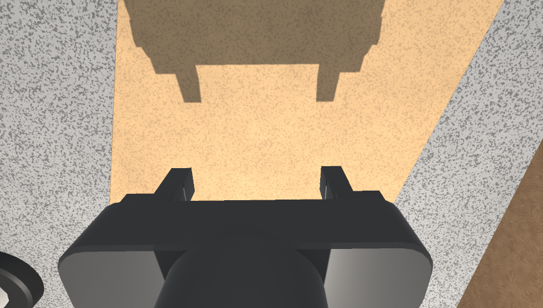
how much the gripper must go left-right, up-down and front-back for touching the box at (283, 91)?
Right: 0.7in, up: 1.5in, forward: 2.3in
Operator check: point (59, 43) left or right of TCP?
Left
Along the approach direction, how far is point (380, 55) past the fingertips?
Around 2.3in
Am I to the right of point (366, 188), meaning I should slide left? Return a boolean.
False
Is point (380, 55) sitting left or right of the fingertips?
Right
